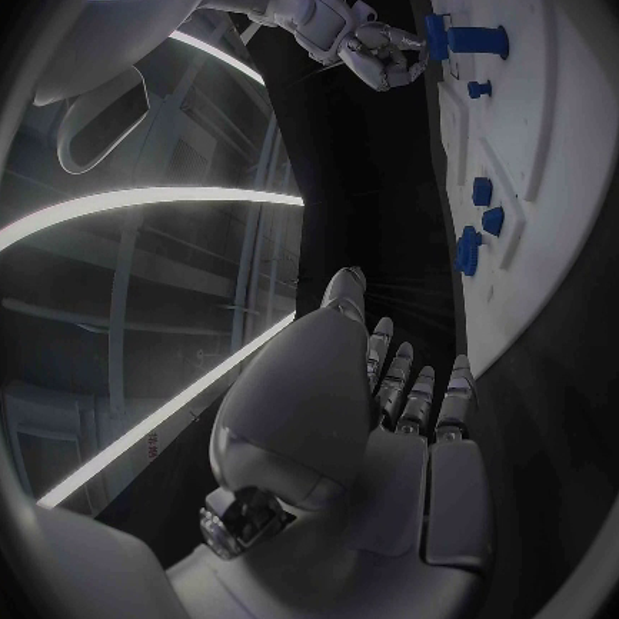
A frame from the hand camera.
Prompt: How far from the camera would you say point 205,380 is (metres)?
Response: 1.43 m

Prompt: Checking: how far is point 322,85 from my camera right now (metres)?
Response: 0.96 m

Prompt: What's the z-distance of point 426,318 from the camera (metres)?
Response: 1.03 m

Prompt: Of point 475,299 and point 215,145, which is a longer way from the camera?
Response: point 215,145

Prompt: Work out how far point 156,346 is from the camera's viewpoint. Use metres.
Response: 1.76 m

